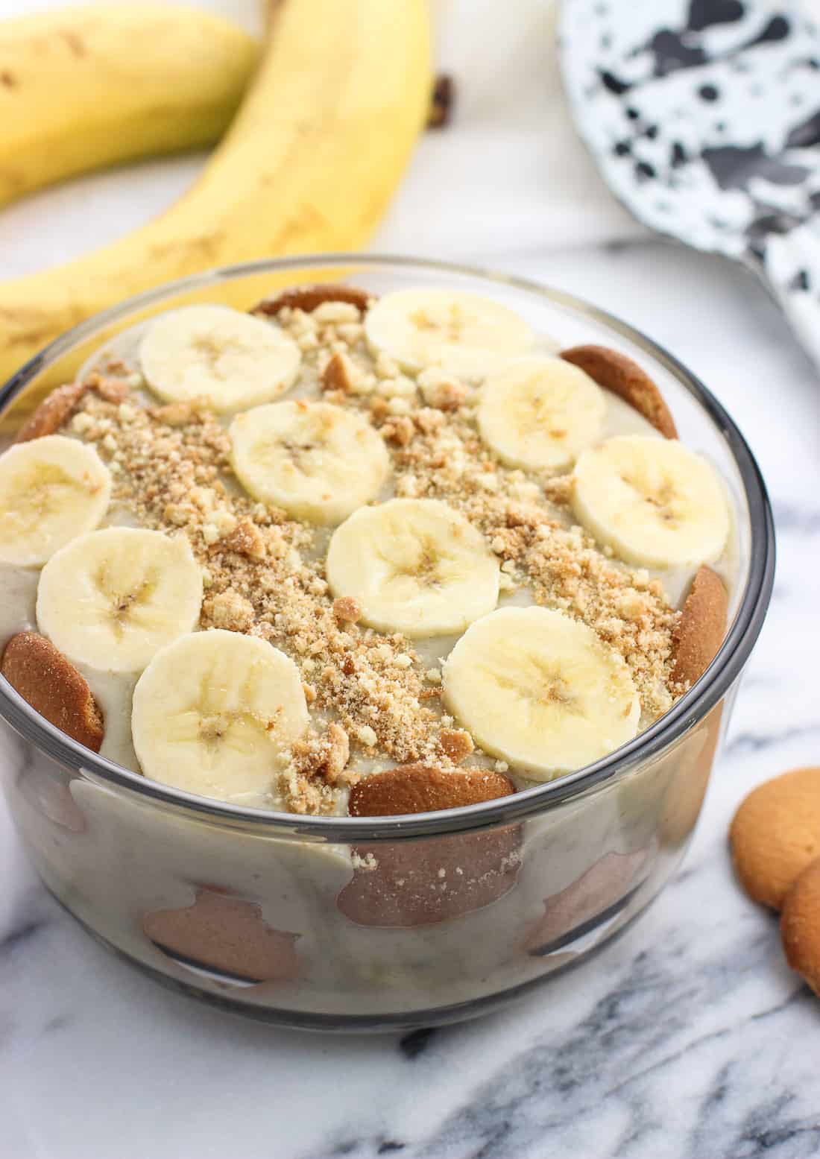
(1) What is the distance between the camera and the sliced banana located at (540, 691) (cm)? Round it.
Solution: 34
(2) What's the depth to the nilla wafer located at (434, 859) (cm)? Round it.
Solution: 31
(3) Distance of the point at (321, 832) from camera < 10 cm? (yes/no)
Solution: No.
